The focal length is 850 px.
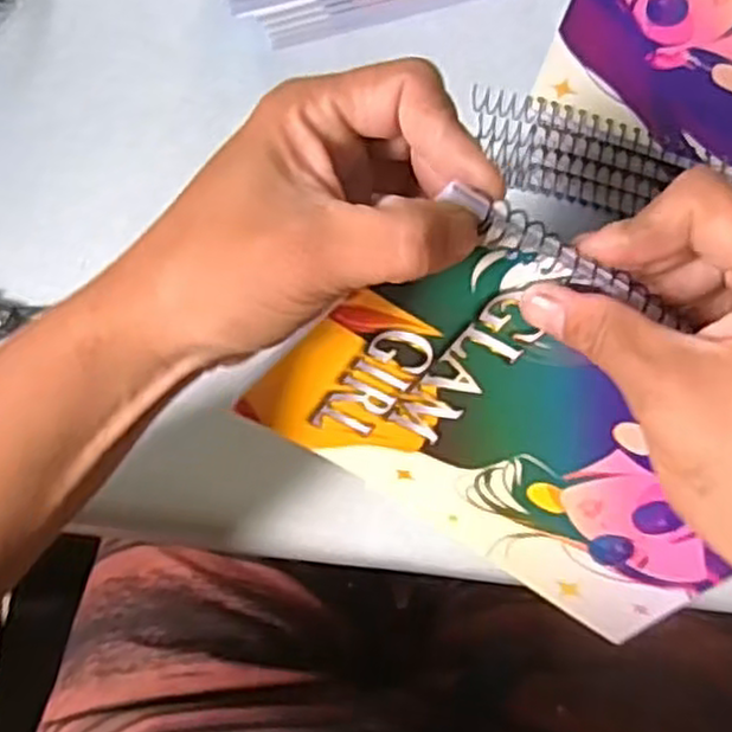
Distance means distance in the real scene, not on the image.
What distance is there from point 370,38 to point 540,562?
0.911 feet

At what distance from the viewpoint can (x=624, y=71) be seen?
1.198ft

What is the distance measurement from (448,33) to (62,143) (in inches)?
8.31

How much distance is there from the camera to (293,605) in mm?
536

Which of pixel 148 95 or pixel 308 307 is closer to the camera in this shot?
pixel 308 307

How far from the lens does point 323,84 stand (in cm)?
23.3

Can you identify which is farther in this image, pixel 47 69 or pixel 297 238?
pixel 47 69

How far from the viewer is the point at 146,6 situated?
457 millimetres

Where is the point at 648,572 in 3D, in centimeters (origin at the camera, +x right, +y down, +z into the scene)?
(11.4, 8.1, 35.0)

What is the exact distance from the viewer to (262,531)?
1.263 ft

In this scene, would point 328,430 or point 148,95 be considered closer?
point 328,430

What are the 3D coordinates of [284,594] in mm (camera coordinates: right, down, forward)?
(-47, 134, 542)

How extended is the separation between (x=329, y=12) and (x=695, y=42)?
0.18m

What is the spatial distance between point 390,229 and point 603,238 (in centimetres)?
6.5

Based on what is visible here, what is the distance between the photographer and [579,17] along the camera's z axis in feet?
1.23

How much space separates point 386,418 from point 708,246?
14.1cm

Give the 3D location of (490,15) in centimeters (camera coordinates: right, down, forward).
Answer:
(6.9, -19.5, 44.9)

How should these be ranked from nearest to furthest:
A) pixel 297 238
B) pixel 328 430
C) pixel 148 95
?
pixel 297 238 → pixel 328 430 → pixel 148 95

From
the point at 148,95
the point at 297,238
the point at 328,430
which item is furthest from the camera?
the point at 148,95

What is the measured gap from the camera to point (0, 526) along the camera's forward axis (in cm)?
26.9

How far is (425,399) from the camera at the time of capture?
30.7 cm

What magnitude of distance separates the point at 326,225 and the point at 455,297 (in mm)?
60

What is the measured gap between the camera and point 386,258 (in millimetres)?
211
